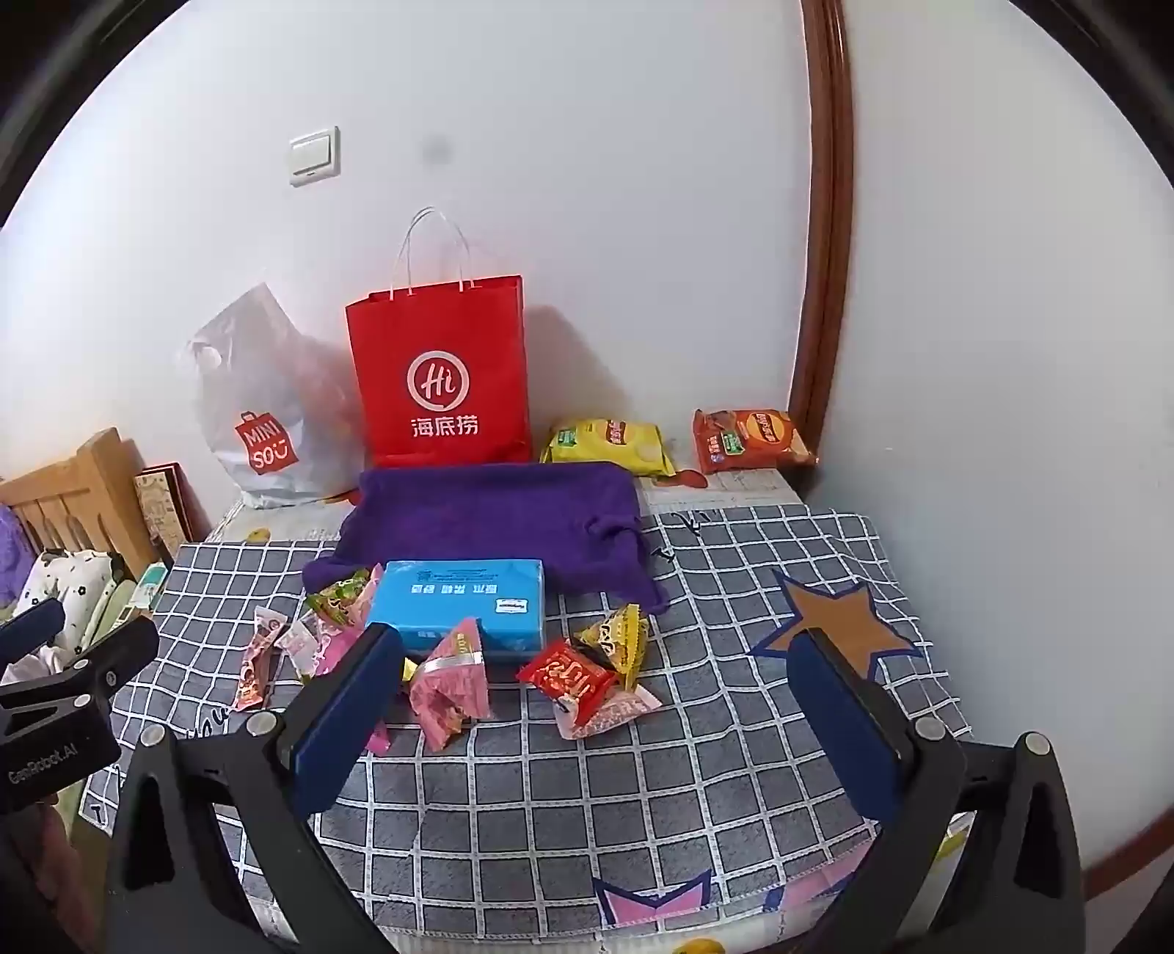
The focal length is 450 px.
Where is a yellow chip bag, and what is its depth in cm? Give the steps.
Pixel: (629, 445)
Edge pixels: (551, 439), (665, 452)
Size in the image = √((665 − 551)² + (452 − 439)²) = 115 px
Real size ≈ 16.6 cm
Depth = focal length × real size ÷ size in the image = 450 × 16.6 ÷ 115 = 65.0 cm
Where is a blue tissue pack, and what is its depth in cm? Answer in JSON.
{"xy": [422, 597], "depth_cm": 36.8}
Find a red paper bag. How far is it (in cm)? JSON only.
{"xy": [438, 352], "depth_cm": 52.7}
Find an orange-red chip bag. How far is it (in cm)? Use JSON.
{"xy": [731, 439], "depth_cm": 67.7}
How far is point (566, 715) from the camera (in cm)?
32.2
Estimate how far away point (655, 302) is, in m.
0.65
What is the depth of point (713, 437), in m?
0.68
